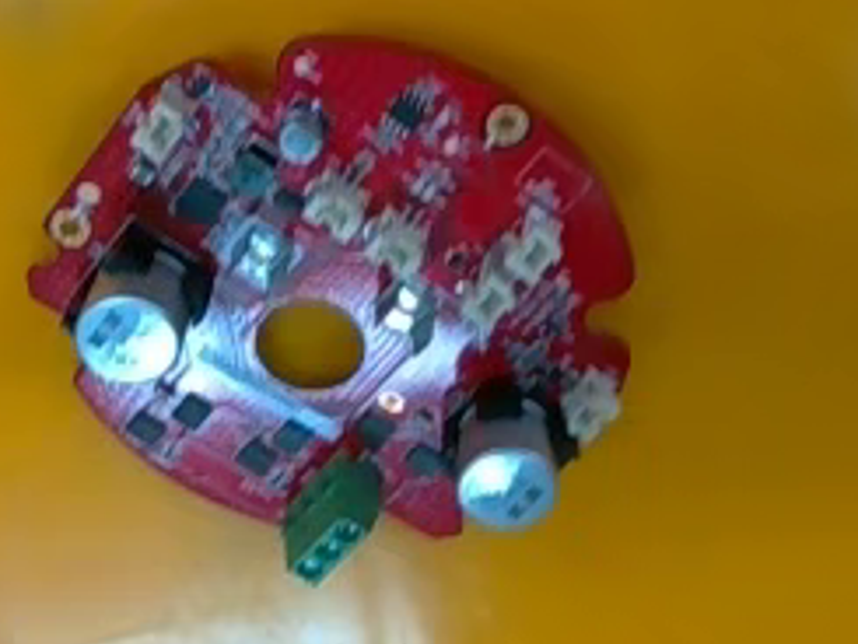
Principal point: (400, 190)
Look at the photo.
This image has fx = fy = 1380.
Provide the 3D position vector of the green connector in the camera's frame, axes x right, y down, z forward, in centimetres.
(-1.0, 5.2, 22.3)
